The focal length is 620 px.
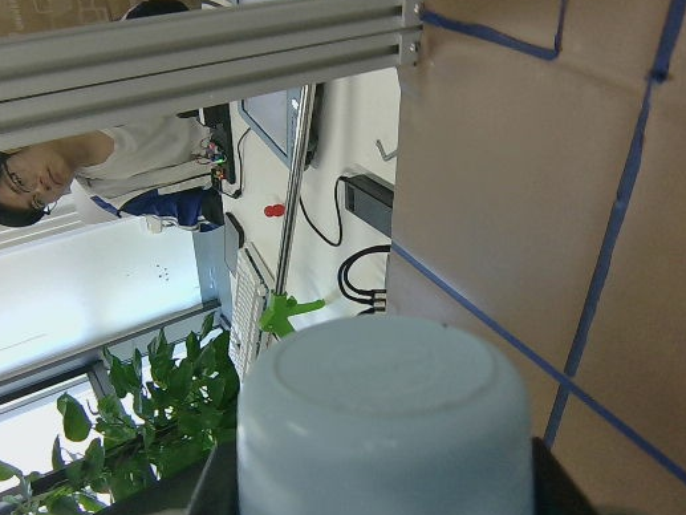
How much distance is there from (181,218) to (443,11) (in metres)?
1.29

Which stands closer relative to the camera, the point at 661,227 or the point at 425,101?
the point at 661,227

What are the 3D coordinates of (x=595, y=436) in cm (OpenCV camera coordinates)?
(20.5, 14.5, 50.8)

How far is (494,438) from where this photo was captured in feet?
0.36

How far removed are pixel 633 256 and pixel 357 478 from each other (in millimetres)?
379

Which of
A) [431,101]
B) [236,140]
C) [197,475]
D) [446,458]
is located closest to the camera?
[446,458]

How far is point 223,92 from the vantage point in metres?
0.44

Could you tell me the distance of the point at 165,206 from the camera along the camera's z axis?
64.53 inches

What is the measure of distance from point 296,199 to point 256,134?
0.809ft

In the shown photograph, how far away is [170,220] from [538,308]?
1.35 metres

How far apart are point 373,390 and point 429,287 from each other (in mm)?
537

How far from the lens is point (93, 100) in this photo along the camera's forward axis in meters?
0.40

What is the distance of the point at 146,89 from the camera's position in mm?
413

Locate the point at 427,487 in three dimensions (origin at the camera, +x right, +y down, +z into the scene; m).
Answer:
(0.014, 0.038, 0.102)

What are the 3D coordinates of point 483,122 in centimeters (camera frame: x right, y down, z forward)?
(11.4, -11.0, 50.2)

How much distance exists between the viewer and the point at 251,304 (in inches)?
50.40

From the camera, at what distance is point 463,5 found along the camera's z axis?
47.8cm

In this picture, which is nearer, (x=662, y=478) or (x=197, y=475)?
(x=662, y=478)

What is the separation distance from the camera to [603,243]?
44.2 centimetres

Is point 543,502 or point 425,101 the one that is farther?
point 425,101

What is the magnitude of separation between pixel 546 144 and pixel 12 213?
1.21 meters

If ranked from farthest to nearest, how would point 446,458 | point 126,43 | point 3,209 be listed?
point 3,209 > point 126,43 > point 446,458

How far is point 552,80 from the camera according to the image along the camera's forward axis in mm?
434
